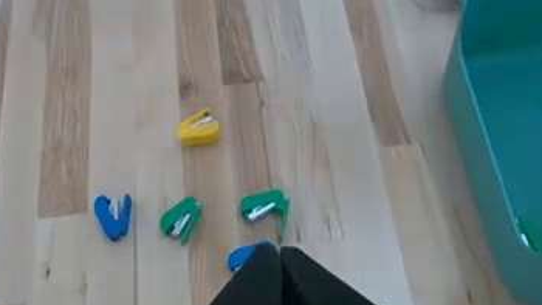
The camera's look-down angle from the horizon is 64 deg.
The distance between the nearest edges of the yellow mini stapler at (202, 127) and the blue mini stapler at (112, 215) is 6.7cm.
